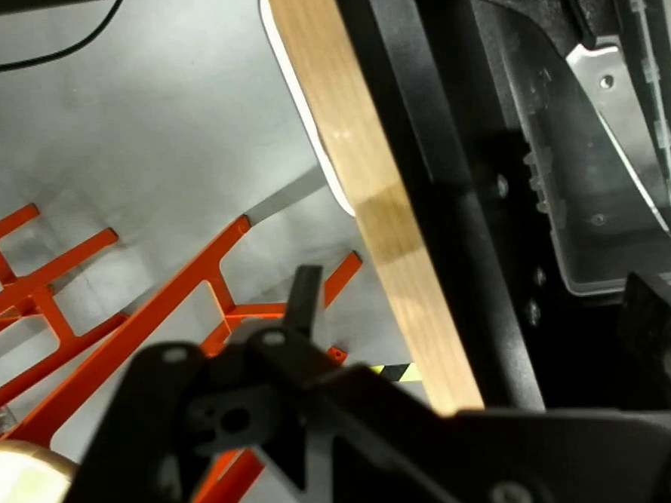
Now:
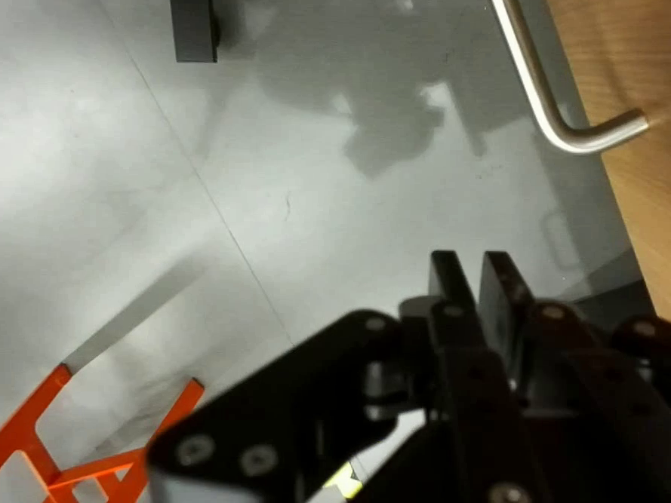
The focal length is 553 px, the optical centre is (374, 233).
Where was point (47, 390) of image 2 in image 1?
[230, 234]
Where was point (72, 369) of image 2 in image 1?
[251, 221]
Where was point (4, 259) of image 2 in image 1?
[208, 113]
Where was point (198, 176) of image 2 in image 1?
hidden
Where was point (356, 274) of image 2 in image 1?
hidden
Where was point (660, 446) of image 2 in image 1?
on the gripper
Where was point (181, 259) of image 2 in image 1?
hidden
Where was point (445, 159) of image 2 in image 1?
hidden
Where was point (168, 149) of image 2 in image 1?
hidden
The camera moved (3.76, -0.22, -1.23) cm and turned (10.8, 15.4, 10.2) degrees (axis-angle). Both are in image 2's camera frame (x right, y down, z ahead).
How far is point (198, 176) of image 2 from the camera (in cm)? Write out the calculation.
Same point in image 1: hidden, so can't triangulate
Estimated depth ~ 99.6 cm
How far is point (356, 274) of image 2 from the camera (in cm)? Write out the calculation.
Same point in image 1: hidden, so can't triangulate
Estimated depth ~ 103.7 cm
